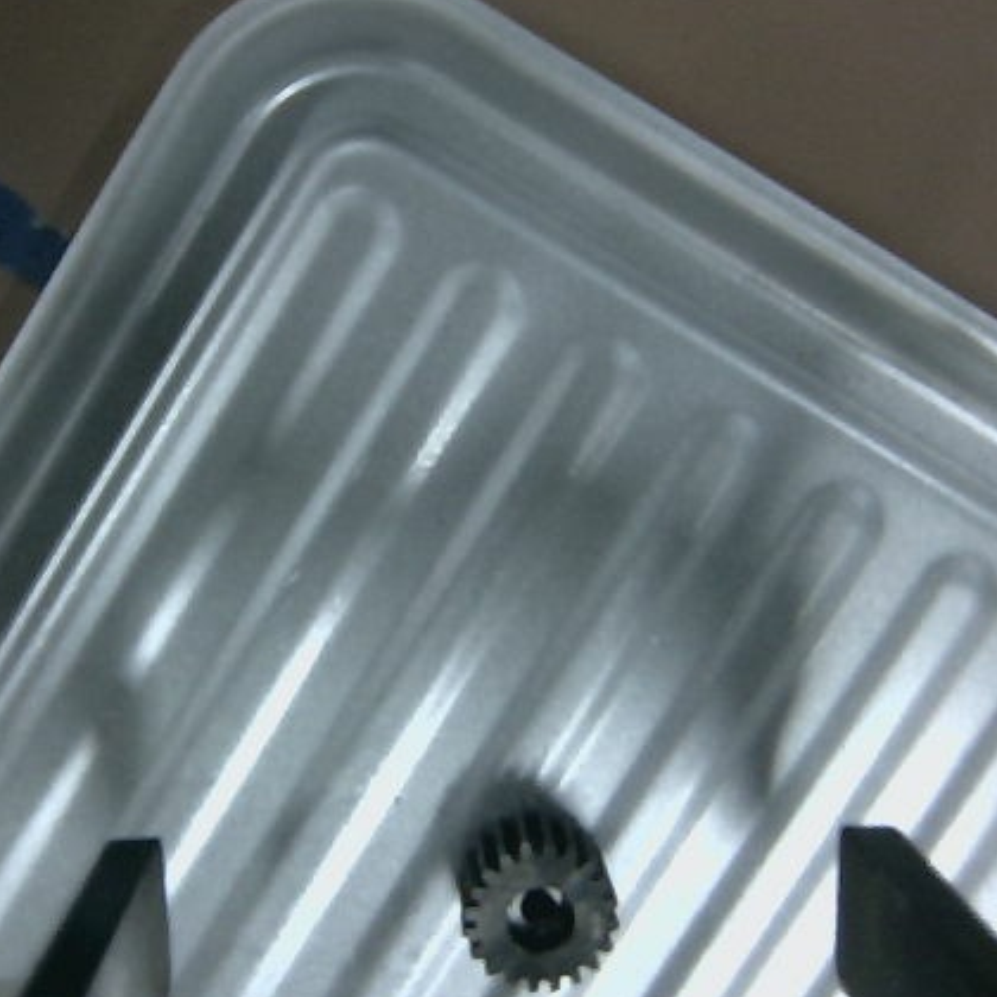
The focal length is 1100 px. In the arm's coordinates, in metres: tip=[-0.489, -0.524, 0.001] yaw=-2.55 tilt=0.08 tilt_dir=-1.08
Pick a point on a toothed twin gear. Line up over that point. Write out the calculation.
Toothed twin gear: pixel (537, 893)
Where the gripper would land: (496, 865)
Error right in the picture ≈ 0.005 m
Error up in the picture ≈ -0.002 m
Picture right, in the arm's axes = (cos(yaw), sin(yaw)) = (cos(-2.55), sin(-2.55)) = (-0.830, -0.558)
Picture up, in the arm's axes = (-sin(yaw), cos(yaw)) = (0.558, -0.830)
Move = error right · picture right + error up · picture up = 0.005 · (-0.830, -0.558) + (-0.002) · (0.558, -0.830) = (-0.005, -0.001) m
New position = tip + move = (-0.489, -0.524) + (-0.005, -0.001) = (-0.494, -0.525) m
Length of the move = √((-0.005)² + (-0.001)²) = 0.005 m
Already lined up (within 0.02 m)? 0.005 < 0.02, so yes
